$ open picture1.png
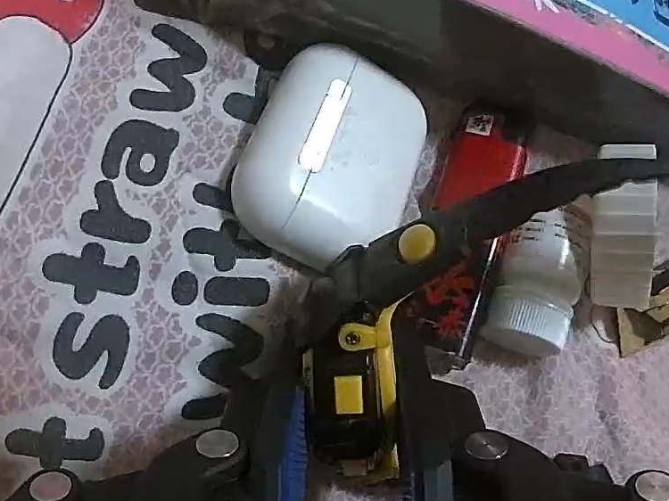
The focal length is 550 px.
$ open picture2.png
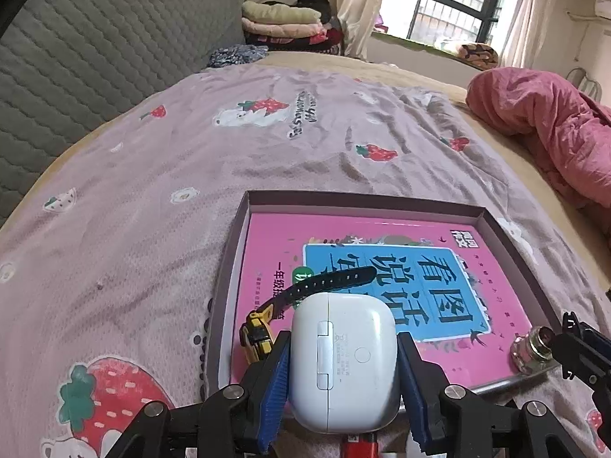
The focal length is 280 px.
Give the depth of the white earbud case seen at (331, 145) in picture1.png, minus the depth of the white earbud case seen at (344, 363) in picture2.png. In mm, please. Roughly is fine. 34 millimetres
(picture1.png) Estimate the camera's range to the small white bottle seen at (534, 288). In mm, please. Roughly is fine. 143 millimetres
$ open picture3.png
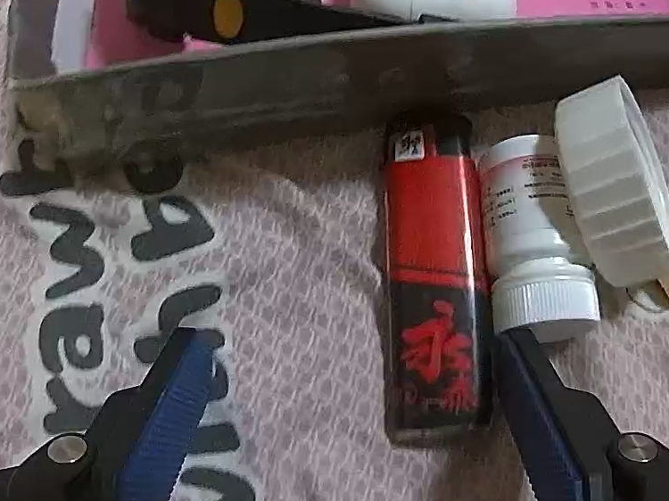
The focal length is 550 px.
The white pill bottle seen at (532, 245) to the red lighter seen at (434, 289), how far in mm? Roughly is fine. 25 millimetres
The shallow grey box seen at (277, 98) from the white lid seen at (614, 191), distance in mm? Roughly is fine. 76 millimetres
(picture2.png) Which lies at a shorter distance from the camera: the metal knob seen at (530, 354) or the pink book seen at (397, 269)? The metal knob
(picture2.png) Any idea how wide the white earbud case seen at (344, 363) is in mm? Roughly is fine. 41 millimetres
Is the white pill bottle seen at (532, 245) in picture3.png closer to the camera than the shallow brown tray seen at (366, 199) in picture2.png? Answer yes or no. Yes
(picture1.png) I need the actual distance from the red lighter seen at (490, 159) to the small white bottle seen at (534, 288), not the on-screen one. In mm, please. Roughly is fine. 40 millimetres
